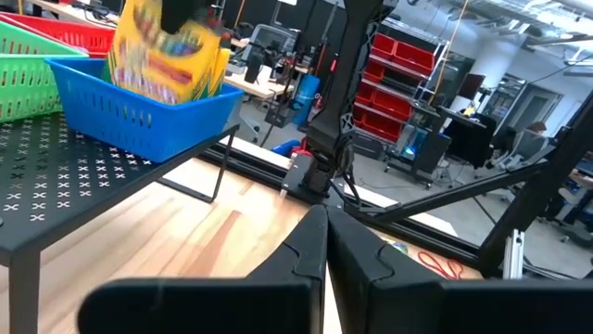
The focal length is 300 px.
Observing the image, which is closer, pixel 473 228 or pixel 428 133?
pixel 473 228

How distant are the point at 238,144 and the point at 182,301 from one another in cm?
67.6

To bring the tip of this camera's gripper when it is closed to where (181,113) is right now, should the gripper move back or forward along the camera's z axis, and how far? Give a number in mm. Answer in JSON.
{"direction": "forward", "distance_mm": 128}

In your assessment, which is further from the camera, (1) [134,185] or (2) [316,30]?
(2) [316,30]

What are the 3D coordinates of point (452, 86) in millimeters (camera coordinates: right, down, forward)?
(1972, -1065, 3826)

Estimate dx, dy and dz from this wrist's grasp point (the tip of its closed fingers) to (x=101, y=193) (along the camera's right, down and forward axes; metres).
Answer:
(-0.142, -0.003, 0.090)

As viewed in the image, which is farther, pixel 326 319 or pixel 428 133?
pixel 428 133

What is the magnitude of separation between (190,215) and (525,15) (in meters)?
4.921

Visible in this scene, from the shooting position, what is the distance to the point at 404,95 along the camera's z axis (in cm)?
383.5

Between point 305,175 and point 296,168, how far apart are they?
62 millimetres

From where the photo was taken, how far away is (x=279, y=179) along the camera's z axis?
23.31 inches

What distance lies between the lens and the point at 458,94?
11.999ft

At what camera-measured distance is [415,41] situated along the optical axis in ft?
12.894

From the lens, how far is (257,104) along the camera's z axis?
358.4 cm

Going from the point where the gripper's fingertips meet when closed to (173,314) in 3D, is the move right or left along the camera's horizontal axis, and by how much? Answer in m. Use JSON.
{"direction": "left", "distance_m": 0.025}

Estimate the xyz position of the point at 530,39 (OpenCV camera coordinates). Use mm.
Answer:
(2959, -1664, 3792)

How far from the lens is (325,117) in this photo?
512 millimetres

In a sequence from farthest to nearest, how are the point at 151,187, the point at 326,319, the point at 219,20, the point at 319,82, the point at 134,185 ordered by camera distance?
the point at 319,82 → the point at 151,187 → the point at 326,319 → the point at 219,20 → the point at 134,185

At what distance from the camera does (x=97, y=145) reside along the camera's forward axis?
0.250 meters

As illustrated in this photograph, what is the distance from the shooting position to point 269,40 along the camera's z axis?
255.2 cm

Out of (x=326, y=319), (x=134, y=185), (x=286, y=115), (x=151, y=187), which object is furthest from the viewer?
(x=286, y=115)

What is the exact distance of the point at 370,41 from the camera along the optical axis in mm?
461

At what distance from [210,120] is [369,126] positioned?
3.966m

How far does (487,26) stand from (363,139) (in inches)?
85.82

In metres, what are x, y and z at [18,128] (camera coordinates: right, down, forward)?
(-0.219, -0.032, 0.231)

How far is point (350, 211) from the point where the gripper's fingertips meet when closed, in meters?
0.484

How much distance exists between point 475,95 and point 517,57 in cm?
99.4
